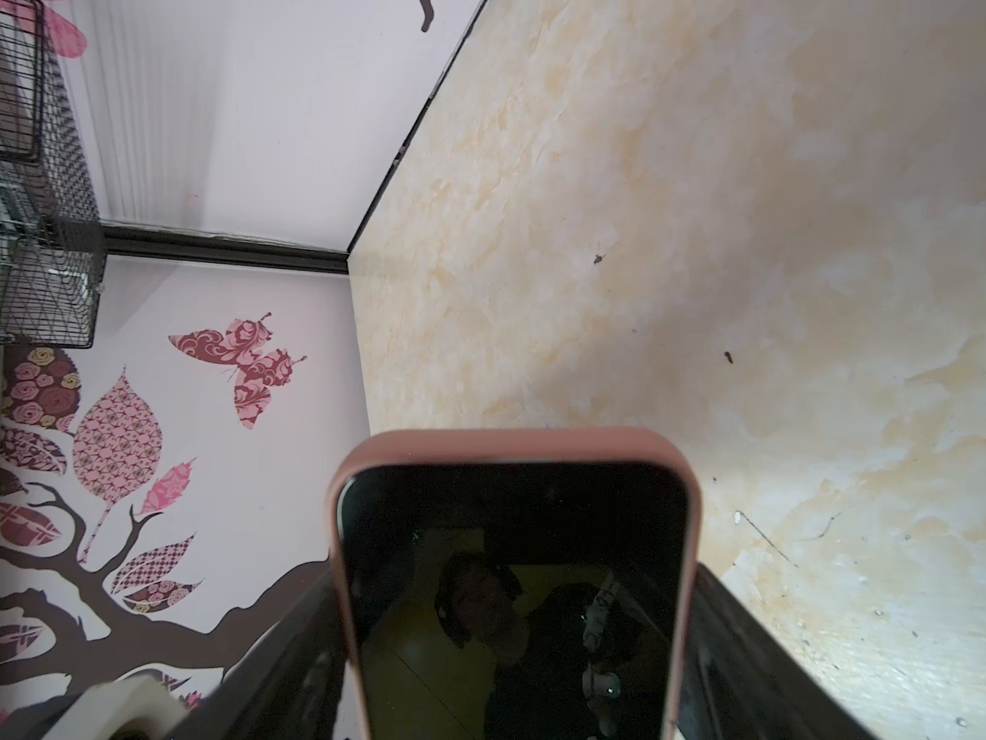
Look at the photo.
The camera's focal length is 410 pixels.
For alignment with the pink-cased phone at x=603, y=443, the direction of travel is right.
